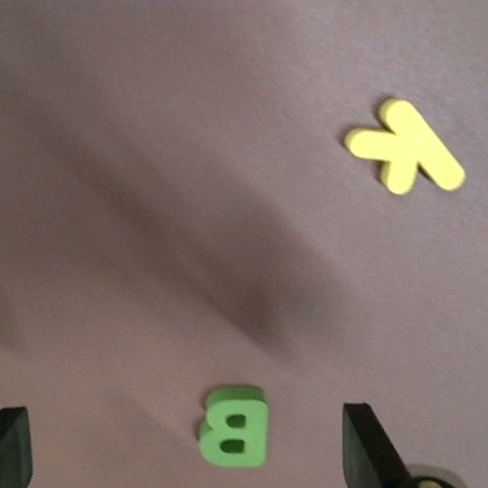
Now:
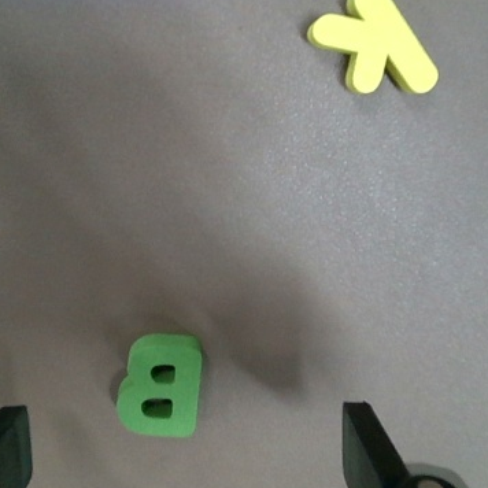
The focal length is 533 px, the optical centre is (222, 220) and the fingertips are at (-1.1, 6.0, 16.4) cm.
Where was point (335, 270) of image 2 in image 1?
[378, 332]
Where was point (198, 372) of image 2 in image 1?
[265, 418]
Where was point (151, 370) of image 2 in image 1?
[226, 418]
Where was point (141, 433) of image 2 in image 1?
[220, 465]
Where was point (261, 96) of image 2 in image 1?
[305, 195]
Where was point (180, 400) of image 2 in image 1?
[251, 440]
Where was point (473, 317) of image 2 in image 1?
out of view
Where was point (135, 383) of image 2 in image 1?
[213, 427]
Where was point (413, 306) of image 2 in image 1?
[449, 354]
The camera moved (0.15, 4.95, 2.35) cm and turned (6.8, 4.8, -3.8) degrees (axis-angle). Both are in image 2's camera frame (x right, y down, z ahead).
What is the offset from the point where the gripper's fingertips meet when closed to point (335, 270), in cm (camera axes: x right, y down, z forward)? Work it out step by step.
Match in image 1: (378, 332)
Lens distortion: small
Corrected for the turn = (378, 332) rotated by (-6.8, -4.8, 3.8) degrees = (325, 406)
Disparity in y = 406 - 270 = 136 px
Pixels from centre = 406 - 220 = 186 px
Depth = (focal length * move down - pixels from centre * move ahead) / disparity = (533 * 4.95 - 186 * 2.35) / 136 = (2638.35 - 437.1) / 136 = 2201.25 / 136 = 16.2 cm
Right of the camera = (x - centre x) * depth / focal length = (335 - 222) * 16.2 / 533 = 3.4 cm
Down from the camera = (y - centre y) * depth / focal length = (270 - 220) * 16.2 / 533 = 1.5 cm
Offset = (right, down, depth) - fingertips = (3.4, 1.5, 16.2) - (-1.1, 6.0, 16.4) = (4.5, -4.5, -0.2) cm
Between the fingers? no
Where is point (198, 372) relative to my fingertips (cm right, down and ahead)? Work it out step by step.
Match in image 1: (265, 418)
Lens distortion: small
Corrected for the turn = (265, 418) rotated by (-6.8, -4.8, 3.8) degrees = (205, 494)
Disparity in y = 494 - 372 = 122 px
Pixels from centre = 494 - 220 = 274 px
Depth = (focal length * move down - pixels from centre * move ahead) / disparity = (533 * 4.95 - 274 * 2.35) / 122 = (2638.35 - 643.9) / 122 = 1994.45 / 122 = 16.3 cm
Right of the camera = (x - centre x) * depth / focal length = (198 - 222) * 16.3 / 533 = -0.7 cm
Down from the camera = (y - centre y) * depth / focal length = (372 - 220) * 16.3 / 533 = 4.6 cm
Offset = (right, down, depth) - fingertips = (-0.7, 4.6, 16.3) - (-1.1, 6.0, 16.4) = (0.4, -1.4, -0.1) cm
Between the fingers? maybe
